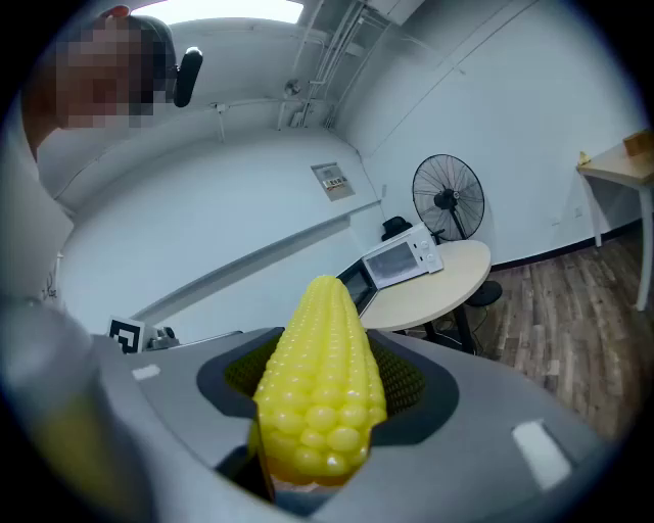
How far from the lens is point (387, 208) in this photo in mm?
2134

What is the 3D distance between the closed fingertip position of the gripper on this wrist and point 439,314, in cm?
57.1

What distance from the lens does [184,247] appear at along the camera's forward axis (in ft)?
3.571

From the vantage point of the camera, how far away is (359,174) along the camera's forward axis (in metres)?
2.106

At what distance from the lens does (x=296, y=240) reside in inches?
65.98

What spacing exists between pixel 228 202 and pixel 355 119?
213.6cm

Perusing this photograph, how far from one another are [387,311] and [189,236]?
1666 mm

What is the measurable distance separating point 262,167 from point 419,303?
193.1 cm

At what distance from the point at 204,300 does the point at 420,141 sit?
2.837 meters

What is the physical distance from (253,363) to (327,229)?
1833mm

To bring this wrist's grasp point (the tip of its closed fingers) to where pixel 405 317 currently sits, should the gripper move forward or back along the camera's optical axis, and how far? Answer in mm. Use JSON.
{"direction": "forward", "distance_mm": 461}

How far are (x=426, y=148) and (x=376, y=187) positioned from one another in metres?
0.887

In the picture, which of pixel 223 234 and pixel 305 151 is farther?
pixel 305 151

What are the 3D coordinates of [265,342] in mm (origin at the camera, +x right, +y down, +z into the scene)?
(-37, 51, 81)

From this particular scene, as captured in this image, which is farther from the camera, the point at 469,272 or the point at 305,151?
the point at 305,151

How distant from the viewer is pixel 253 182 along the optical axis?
146.8 cm

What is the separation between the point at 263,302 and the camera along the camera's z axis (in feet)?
4.593

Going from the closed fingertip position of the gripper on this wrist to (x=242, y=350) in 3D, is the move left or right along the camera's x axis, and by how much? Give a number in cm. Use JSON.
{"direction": "left", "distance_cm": 3.8}

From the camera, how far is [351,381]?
6.6 centimetres

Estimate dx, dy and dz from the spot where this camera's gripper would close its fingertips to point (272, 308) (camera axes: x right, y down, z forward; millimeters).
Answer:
(-533, 456, 1313)

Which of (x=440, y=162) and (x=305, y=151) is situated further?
(x=305, y=151)

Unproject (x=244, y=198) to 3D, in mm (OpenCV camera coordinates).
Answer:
(-838, -592, 1400)

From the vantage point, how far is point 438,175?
3.564ft

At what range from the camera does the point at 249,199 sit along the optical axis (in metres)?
1.418

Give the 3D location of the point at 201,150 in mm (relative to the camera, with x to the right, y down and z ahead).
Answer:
(-1468, -1245, 1284)

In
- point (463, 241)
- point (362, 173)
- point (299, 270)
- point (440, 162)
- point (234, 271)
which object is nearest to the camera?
point (463, 241)

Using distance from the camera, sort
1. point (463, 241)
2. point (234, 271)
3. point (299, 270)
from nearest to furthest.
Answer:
point (463, 241) → point (234, 271) → point (299, 270)
